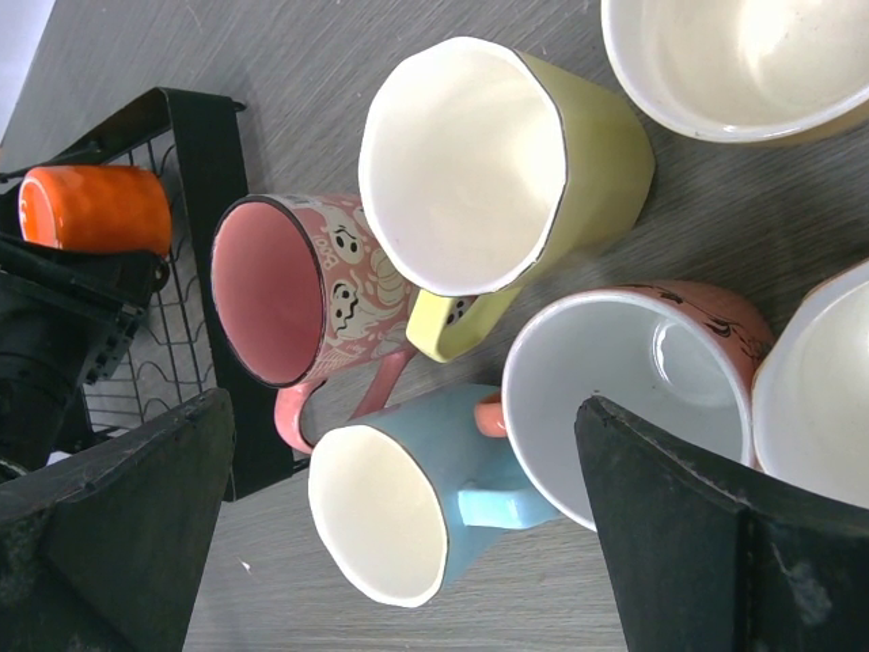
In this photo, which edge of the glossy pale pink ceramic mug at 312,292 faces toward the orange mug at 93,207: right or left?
left
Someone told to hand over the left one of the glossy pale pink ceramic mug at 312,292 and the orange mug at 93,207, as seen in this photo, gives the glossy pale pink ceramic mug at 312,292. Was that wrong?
yes
